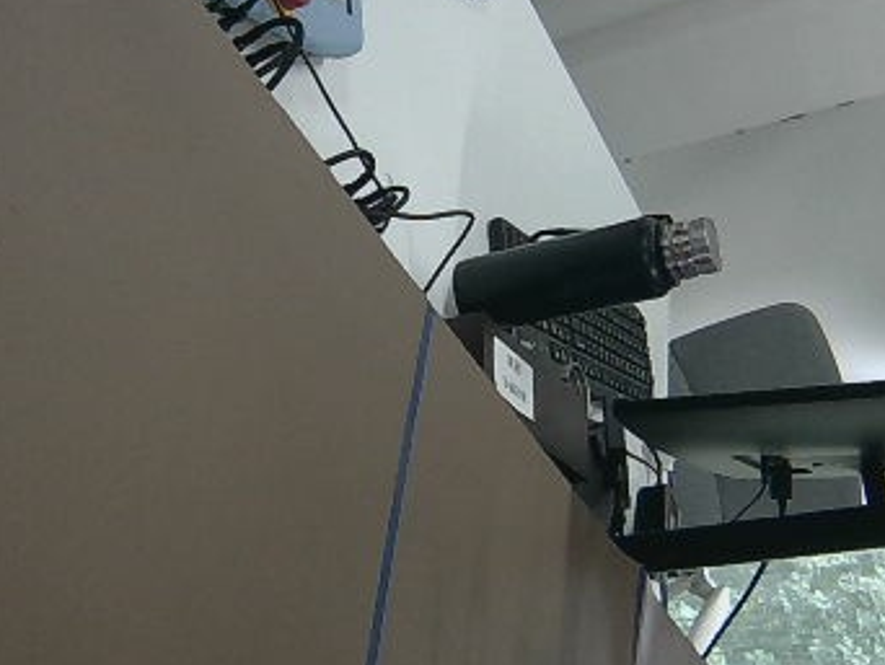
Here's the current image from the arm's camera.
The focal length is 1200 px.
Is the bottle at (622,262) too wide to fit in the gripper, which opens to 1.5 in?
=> yep
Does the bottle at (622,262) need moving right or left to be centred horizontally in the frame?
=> left
